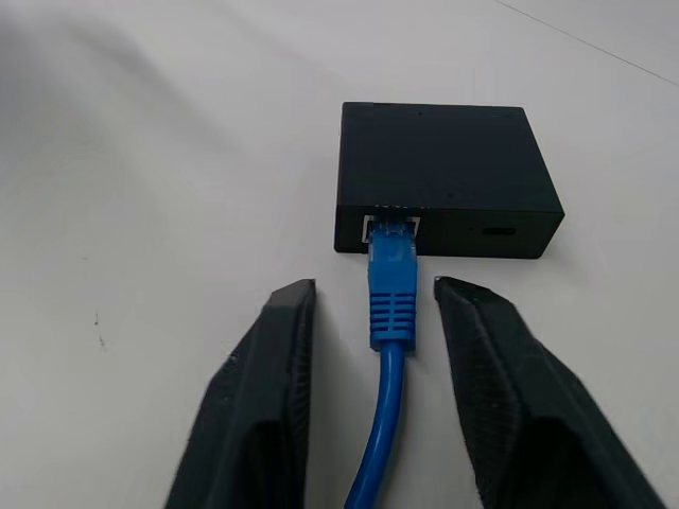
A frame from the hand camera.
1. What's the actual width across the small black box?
5.7 centimeters
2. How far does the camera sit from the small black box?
10.3 centimeters
